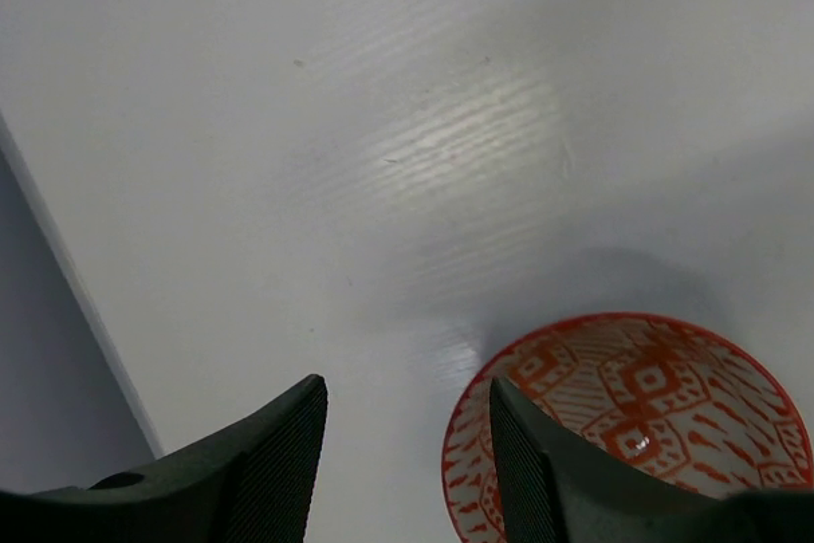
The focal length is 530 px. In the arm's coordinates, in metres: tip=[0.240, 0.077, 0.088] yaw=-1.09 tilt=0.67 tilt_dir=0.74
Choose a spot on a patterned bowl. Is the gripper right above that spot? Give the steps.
Patterned bowl: at (657, 389)
Going straight down, the gripper lands at: (453, 323)
Offset right in the image ≈ 0.083 m
Offset up in the image ≈ -0.020 m
Image right, in the arm's axes = (cos(yaw), sin(yaw)) = (cos(-1.09), sin(-1.09)) = (0.462, -0.887)
Image up, in the arm's axes = (-sin(yaw), cos(yaw)) = (0.887, 0.462)
Move = offset right × image right + offset up × image up = 0.083 × (0.462, -0.887) + (-0.020) × (0.887, 0.462) = (0.021, -0.083) m
Target = tip + move = (0.240, 0.077) + (0.021, -0.083) = (0.261, -0.006) m
Length of the move = √(0.021² + (-0.083)²) = 0.086 m
Lined up (within 0.02 m)? 0.086 ≥ 0.02, so no
